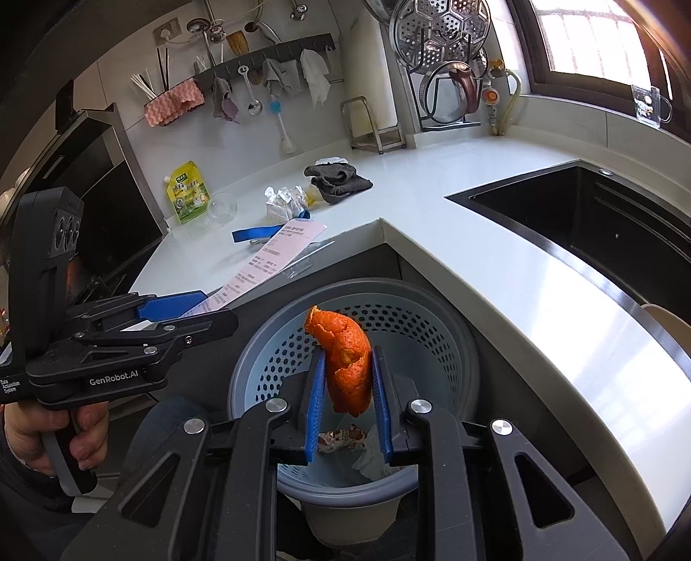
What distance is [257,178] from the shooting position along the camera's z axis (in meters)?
0.750

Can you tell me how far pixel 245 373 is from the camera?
29.2cm

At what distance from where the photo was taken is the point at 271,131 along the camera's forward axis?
690 millimetres

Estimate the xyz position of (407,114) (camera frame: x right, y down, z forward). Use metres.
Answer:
(0.153, -0.461, 0.552)

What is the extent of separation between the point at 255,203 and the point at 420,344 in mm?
468

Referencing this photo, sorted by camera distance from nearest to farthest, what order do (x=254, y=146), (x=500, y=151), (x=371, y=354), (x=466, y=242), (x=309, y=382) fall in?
(x=309, y=382)
(x=371, y=354)
(x=466, y=242)
(x=500, y=151)
(x=254, y=146)

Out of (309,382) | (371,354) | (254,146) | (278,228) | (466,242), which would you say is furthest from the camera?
(254,146)

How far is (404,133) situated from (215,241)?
53.9 centimetres

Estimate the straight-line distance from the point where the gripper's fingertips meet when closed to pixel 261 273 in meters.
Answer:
0.097

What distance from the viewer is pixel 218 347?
0.350m

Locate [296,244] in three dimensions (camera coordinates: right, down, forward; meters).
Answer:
(-0.038, -0.037, 0.195)

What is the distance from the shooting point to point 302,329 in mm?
366

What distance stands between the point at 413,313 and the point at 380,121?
0.496 meters

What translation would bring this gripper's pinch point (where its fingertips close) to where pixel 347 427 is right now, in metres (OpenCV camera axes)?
(-0.002, 0.198, 0.299)

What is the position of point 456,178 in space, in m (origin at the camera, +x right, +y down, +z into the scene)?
(0.176, -0.187, 0.374)

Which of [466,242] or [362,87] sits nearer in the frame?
[466,242]

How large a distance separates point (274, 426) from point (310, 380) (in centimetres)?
2.4

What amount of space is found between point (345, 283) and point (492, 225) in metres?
0.195

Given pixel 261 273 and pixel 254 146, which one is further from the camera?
pixel 254 146

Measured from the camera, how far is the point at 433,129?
0.538 metres

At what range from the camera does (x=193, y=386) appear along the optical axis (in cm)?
37.3

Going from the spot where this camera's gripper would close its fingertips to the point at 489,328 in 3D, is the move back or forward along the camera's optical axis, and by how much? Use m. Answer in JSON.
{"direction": "forward", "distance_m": 0.055}

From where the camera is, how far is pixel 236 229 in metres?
0.456

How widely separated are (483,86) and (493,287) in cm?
68.3

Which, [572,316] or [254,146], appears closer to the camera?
[572,316]

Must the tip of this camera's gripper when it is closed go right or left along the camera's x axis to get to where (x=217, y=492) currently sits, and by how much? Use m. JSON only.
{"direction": "left", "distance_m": 0.037}

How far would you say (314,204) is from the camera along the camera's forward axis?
42.9 cm
